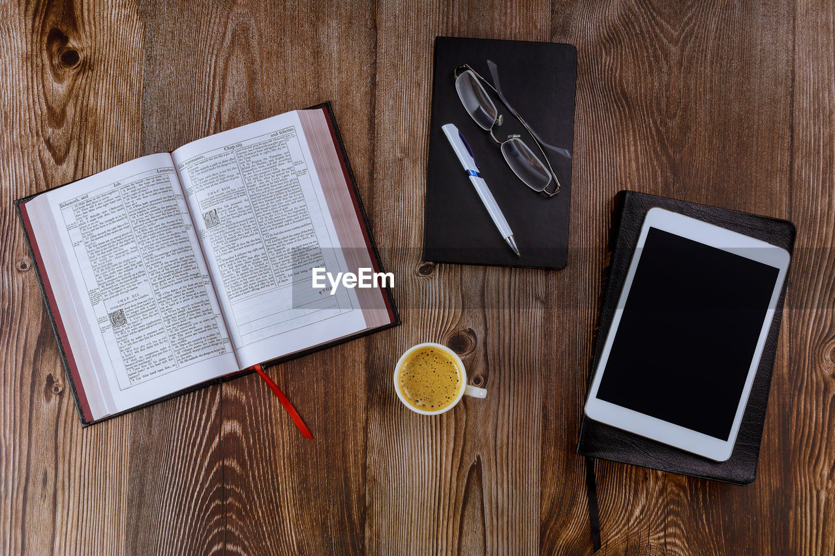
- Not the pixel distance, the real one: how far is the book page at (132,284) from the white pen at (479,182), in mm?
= 329
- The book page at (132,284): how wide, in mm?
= 138
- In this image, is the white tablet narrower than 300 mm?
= yes
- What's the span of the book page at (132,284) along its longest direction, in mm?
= 209
